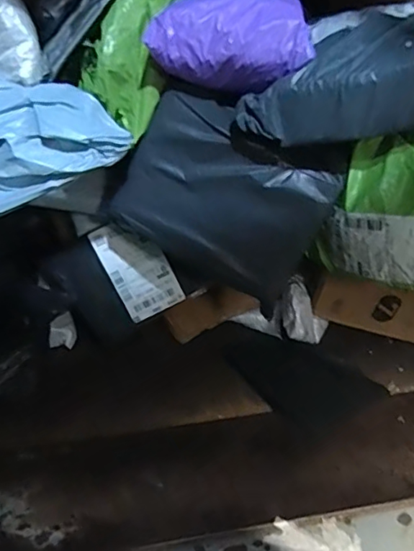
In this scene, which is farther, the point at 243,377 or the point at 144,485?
the point at 243,377

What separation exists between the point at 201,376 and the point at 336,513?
10.47 inches

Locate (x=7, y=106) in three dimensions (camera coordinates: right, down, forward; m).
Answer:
(-0.182, -0.154, 0.505)

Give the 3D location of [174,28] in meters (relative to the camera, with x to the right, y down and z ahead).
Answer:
(-0.029, -0.225, 0.499)

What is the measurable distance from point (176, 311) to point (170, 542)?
0.322 m

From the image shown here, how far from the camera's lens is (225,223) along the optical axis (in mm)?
563

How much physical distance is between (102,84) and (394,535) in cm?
52.9

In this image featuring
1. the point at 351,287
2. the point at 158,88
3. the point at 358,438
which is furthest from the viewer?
the point at 351,287

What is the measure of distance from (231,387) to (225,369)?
0.028 m

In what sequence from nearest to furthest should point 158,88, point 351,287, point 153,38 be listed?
point 153,38 → point 158,88 → point 351,287

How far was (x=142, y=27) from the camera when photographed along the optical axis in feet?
1.712

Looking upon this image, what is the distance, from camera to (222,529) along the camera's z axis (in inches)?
19.68

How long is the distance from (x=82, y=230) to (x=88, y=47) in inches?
8.40

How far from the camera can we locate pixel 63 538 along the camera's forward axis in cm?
49.7

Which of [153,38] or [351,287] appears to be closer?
[153,38]

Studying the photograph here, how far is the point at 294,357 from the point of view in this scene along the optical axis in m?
0.738

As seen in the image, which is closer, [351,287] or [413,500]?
[413,500]

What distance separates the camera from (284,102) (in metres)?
0.482

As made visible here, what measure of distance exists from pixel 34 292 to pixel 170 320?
0.183 m

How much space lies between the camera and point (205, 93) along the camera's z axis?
55.4cm

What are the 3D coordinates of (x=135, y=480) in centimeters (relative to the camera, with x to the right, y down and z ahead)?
(-7.8, 22.6, 56.2)

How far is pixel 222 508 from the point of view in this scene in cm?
52.5

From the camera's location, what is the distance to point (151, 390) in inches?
27.54
